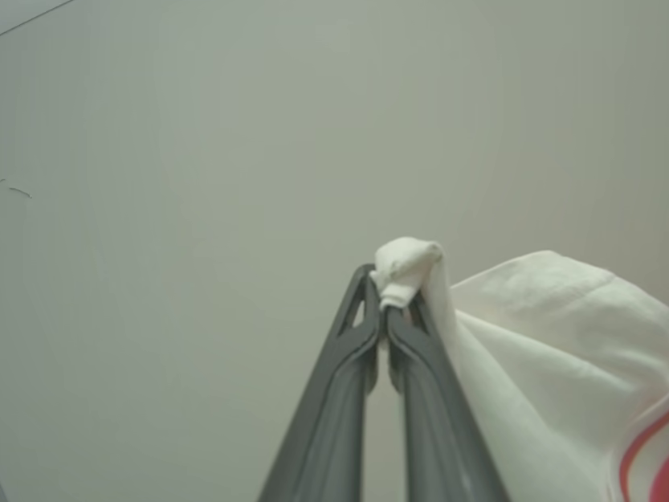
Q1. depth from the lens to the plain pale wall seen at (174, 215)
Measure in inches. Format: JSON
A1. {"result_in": 15.5}

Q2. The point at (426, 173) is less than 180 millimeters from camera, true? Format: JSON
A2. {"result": false}

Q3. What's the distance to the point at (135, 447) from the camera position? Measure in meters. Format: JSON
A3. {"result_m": 0.404}

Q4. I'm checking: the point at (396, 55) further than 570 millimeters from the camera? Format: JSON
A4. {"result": false}

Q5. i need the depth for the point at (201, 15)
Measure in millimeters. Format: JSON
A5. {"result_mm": 384}

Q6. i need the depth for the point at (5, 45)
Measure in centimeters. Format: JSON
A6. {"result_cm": 41.4}

